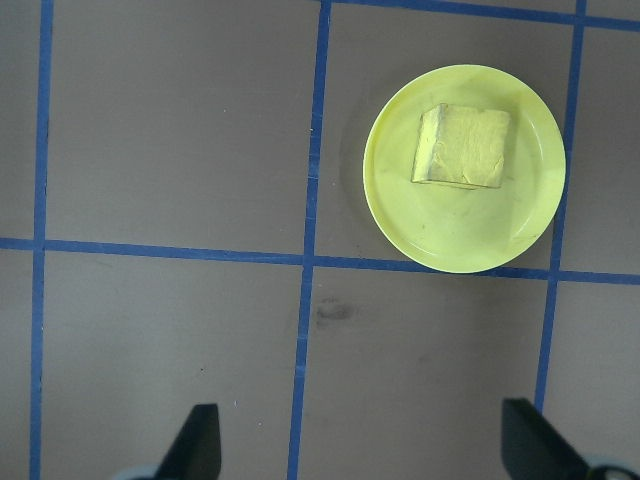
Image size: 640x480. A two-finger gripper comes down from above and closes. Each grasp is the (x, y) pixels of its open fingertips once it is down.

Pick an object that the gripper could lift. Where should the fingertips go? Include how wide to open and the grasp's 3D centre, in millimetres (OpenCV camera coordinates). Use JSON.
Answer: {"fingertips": [[408, 132], [505, 161]], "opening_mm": 89, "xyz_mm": [116, -80, 400]}

